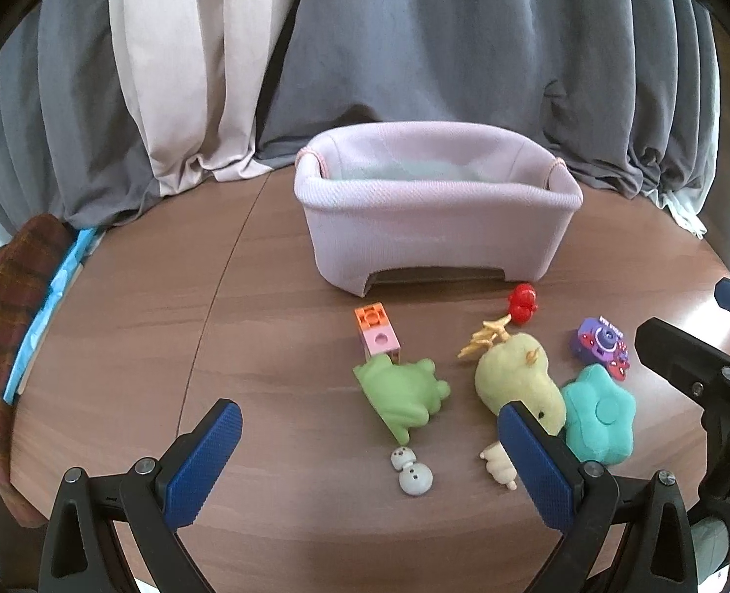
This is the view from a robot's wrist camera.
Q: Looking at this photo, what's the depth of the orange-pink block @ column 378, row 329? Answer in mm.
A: About 201 millimetres
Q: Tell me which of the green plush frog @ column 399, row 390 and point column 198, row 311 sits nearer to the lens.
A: The green plush frog @ column 399, row 390
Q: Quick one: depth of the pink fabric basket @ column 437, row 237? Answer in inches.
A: About 8.6 inches
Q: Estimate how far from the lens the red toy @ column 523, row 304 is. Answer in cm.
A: About 22.6 centimetres
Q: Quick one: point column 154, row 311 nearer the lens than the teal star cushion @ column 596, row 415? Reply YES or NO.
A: NO
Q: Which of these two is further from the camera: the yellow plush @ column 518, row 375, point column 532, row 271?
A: Point column 532, row 271
